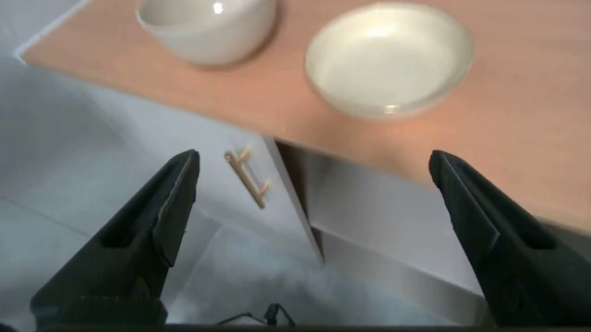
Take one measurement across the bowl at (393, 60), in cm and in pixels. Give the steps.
Actual size ≈ 14.6 cm
Edge pixels: (305, 60), (471, 60)
Size in the image = 471 − 305 = 166 px
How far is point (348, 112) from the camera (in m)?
0.259
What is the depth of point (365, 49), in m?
0.313
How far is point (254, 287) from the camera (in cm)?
98.7
